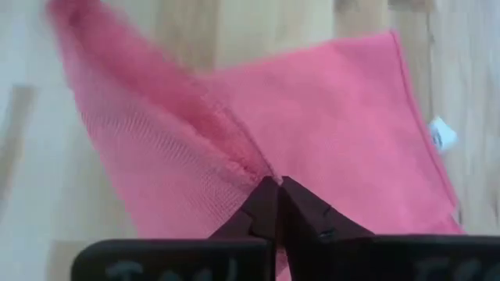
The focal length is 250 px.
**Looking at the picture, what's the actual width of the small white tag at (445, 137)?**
0.022 m

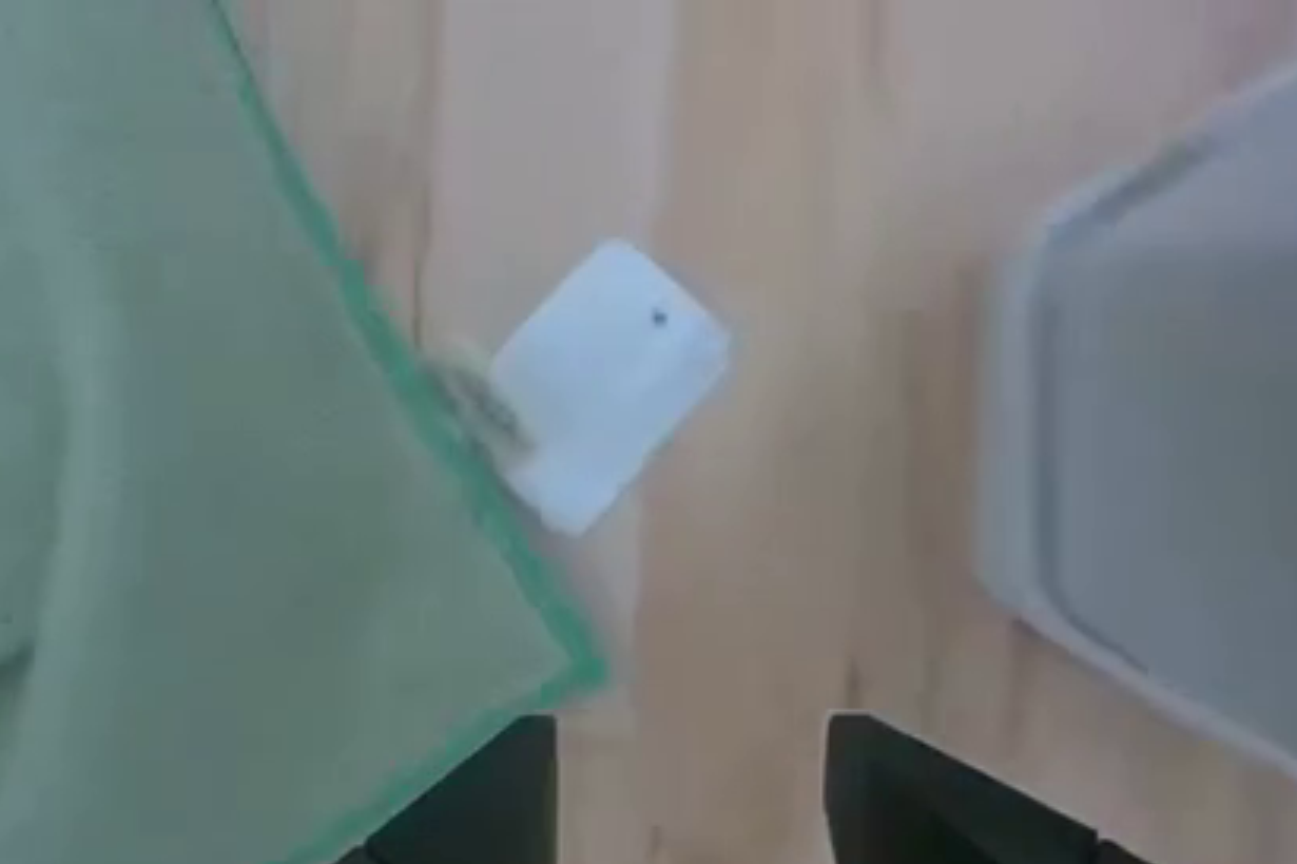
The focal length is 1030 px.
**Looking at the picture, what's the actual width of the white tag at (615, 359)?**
0.034 m

